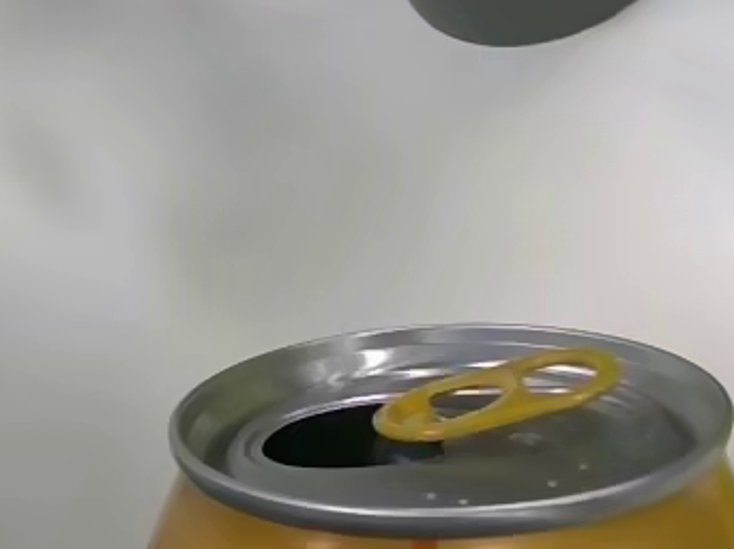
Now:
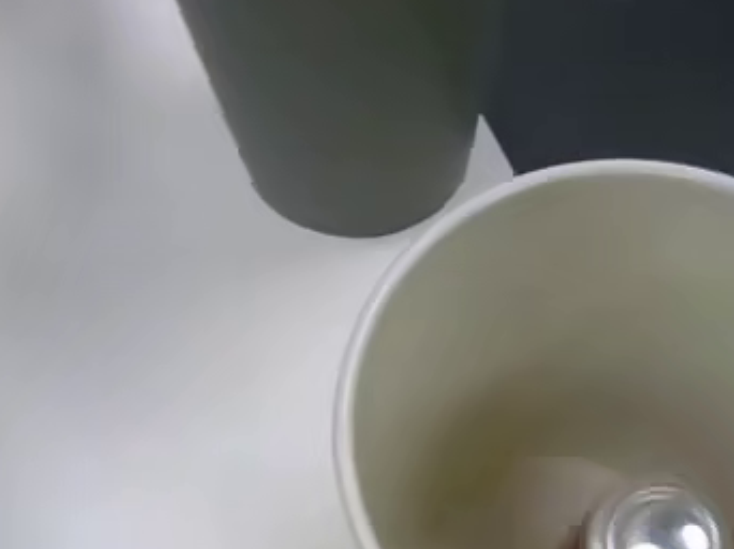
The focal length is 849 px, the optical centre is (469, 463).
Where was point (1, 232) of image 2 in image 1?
[190, 203]
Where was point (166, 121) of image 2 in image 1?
[313, 16]
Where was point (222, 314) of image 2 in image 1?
[479, 172]
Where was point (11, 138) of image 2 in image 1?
[159, 110]
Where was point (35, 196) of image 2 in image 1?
[209, 152]
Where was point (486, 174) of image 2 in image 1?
out of view
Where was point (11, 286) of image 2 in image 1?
[227, 250]
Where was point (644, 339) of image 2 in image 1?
out of view
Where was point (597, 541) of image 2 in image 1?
out of view
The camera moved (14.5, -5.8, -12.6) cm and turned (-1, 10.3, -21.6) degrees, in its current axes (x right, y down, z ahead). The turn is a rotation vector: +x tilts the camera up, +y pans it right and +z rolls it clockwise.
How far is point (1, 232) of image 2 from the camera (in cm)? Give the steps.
Same point in image 1: (190, 203)
Lens distortion: too large to triangulate
Depth ≈ 55.5 cm
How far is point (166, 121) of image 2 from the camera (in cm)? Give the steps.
Same point in image 1: (313, 16)
Lens distortion: too large to triangulate
Depth ≈ 59.9 cm
